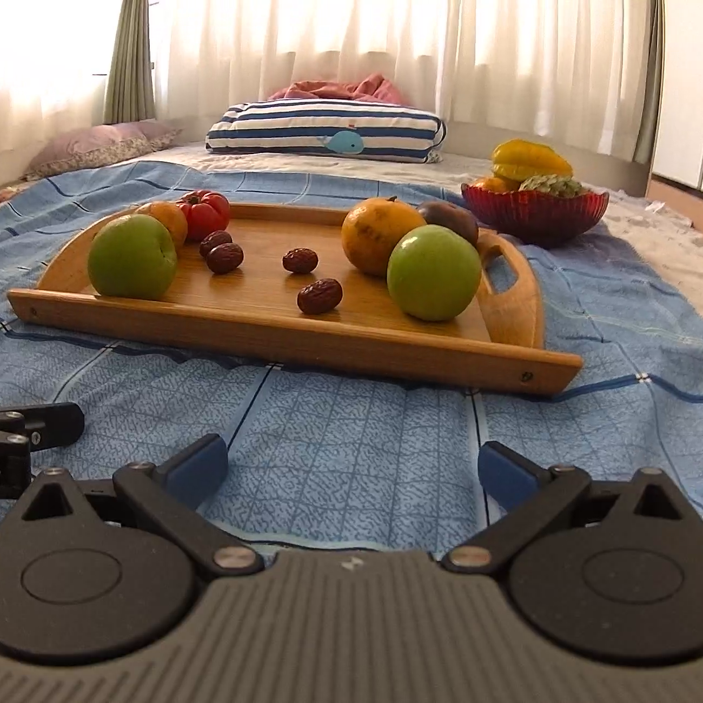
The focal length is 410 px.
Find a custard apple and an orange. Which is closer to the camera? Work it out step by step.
Custard apple: pixel (564, 186), depth: about 42.4 cm
Orange: pixel (375, 225), depth: about 27.0 cm
Compare the depths: 27.0 < 42.4
Closer: orange
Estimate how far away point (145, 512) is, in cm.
6.5
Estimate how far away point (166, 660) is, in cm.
3.3
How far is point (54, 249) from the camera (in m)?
0.337
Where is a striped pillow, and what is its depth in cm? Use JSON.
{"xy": [324, 127], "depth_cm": 101.0}
